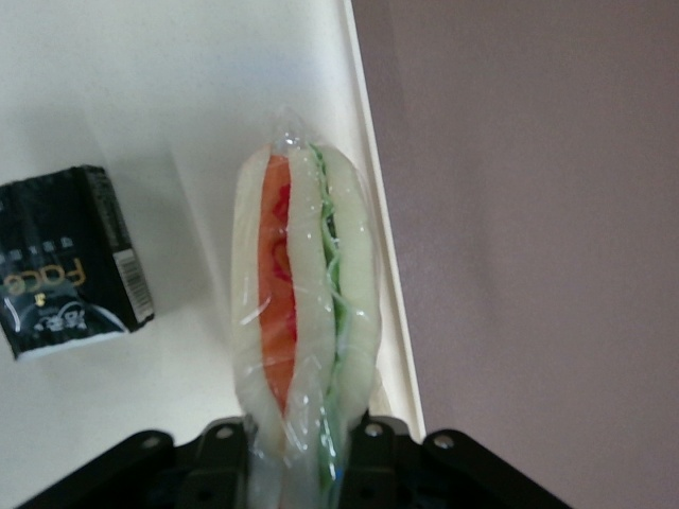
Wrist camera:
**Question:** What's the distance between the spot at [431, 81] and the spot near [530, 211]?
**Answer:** 84 millimetres or so.

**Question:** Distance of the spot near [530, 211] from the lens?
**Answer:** About 213 millimetres from the camera.

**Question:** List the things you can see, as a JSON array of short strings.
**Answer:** ["sandwich in clear plastic wrap", "black packet with a barcode", "white tray", "greyish-brown surface", "black gripper jaws"]

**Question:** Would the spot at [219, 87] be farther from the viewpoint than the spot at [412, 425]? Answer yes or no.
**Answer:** No

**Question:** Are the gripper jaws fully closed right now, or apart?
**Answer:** They're apart, with a wrapped sandwich between them.

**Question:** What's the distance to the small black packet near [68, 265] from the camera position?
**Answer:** About 163 millimetres from the camera.

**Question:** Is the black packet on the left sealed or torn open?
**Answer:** It looks sealed, with no tear visible on the part in view.

